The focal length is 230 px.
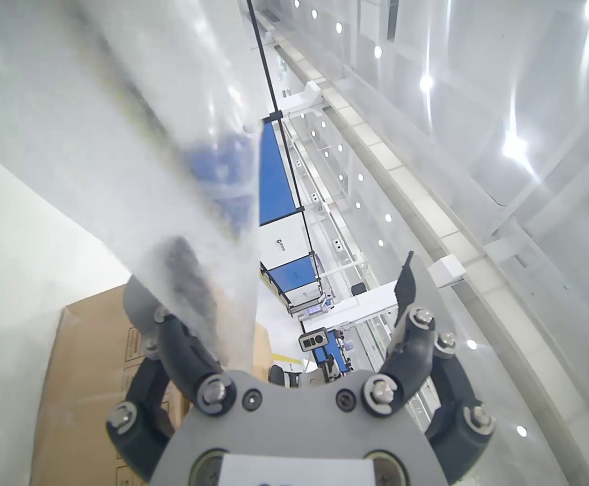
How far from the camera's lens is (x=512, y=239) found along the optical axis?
6443 mm

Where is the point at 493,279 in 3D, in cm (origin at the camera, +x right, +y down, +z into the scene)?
(626.7, 114.3, 660.7)

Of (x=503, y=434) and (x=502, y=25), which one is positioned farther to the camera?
(x=503, y=434)

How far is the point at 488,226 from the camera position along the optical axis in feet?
23.068

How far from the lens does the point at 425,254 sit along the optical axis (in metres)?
8.211

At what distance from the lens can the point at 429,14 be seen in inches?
230.64

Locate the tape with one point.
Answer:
(150, 150)

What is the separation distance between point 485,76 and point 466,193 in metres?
3.608

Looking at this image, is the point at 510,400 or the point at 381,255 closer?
the point at 510,400

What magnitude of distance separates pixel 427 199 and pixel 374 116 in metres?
4.663

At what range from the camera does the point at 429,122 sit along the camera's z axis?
7.845 metres

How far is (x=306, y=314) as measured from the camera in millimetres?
7539

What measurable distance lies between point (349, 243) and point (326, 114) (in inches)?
265.13

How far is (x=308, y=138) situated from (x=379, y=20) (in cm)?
563.7

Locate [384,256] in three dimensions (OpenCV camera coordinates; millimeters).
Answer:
(3939, 597, 9685)

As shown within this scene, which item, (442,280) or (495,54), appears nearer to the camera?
(495,54)

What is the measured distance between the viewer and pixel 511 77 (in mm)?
4842

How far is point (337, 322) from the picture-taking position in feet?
24.152
